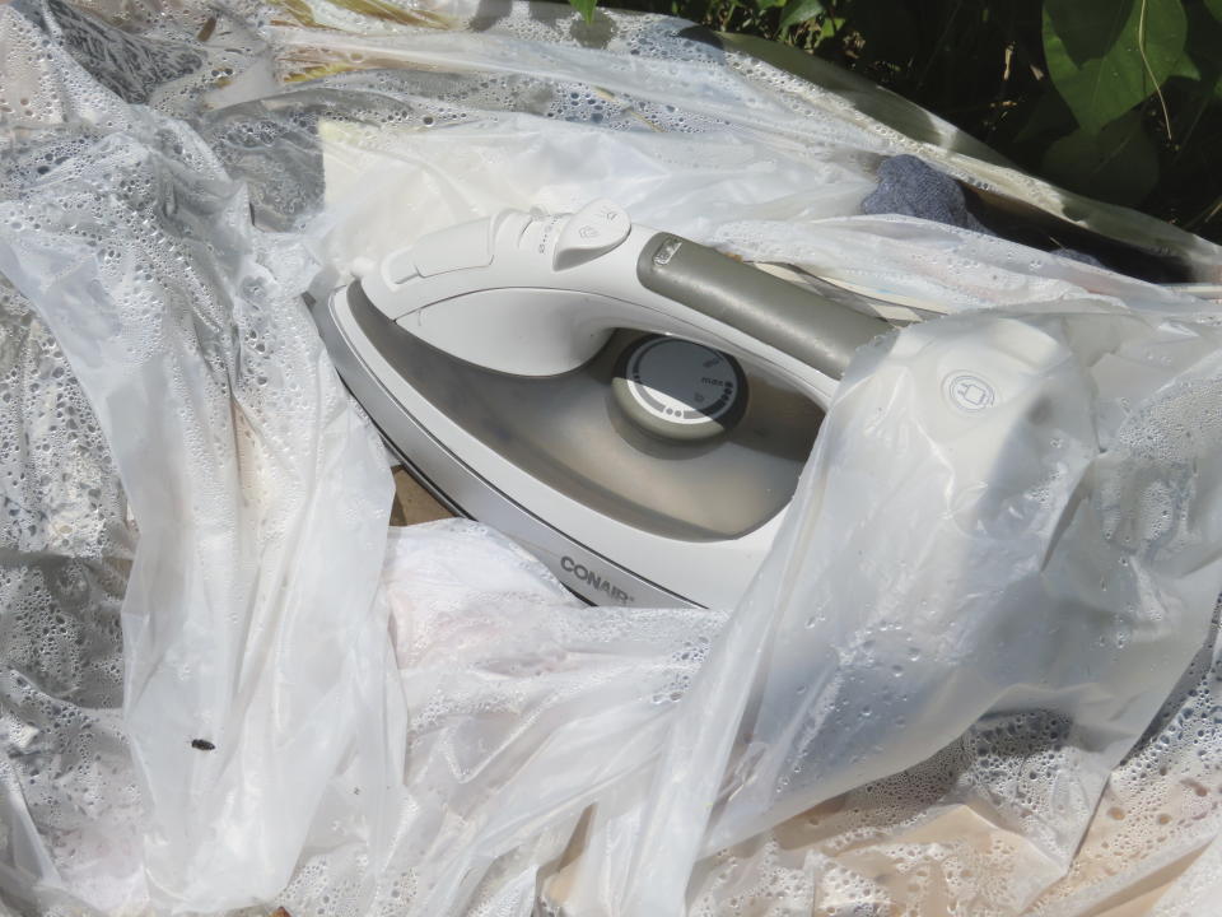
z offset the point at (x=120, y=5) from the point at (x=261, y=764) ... 14.2 cm.
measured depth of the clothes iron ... 63.3 cm.
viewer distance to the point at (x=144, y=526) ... 56.4 cm.
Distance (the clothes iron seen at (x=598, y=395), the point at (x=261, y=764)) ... 17.9 cm.
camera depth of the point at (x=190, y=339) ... 58.6 cm.
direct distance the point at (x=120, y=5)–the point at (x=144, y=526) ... 25.9 cm.
